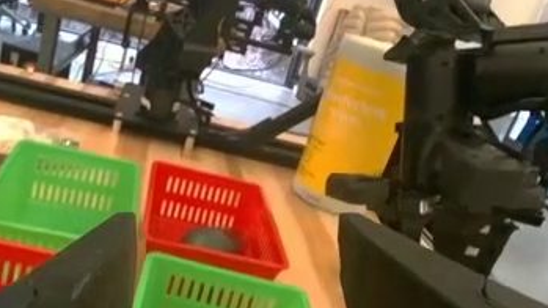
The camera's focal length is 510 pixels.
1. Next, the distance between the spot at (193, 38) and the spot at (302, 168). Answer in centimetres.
Estimated: 22.5 centimetres.
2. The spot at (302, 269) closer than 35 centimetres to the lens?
No.
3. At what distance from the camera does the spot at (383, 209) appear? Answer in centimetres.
Estimated at 44.0 centimetres.
